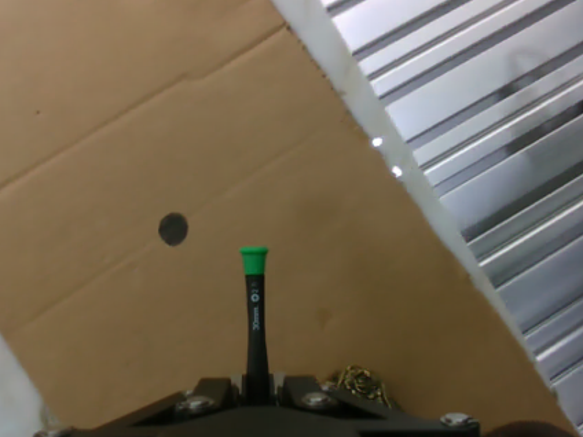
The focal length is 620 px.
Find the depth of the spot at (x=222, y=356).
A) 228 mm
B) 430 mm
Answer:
B) 430 mm
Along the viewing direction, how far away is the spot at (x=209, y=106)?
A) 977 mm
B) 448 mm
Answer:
B) 448 mm
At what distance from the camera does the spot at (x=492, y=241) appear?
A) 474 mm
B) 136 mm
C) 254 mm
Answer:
A) 474 mm
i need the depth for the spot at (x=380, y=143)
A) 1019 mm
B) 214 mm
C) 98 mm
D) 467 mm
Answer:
D) 467 mm
